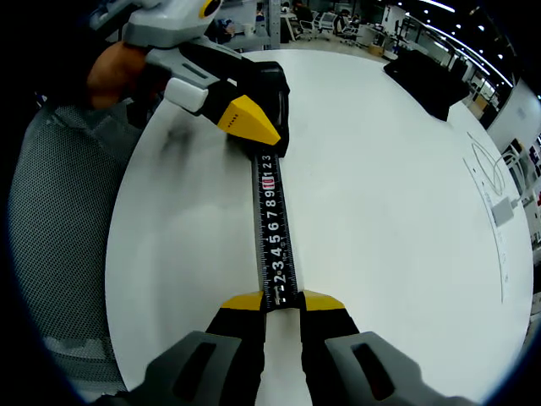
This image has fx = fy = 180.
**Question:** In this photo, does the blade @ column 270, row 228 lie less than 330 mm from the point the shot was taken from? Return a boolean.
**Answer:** true

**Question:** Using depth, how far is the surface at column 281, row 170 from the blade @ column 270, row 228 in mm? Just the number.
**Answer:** 66

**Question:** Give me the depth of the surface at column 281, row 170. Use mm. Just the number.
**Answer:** 171

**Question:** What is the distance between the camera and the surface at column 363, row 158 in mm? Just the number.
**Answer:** 179

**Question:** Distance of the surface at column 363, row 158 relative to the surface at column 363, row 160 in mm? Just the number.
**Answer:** 2

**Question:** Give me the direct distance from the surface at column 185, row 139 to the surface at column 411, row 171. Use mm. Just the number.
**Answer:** 287

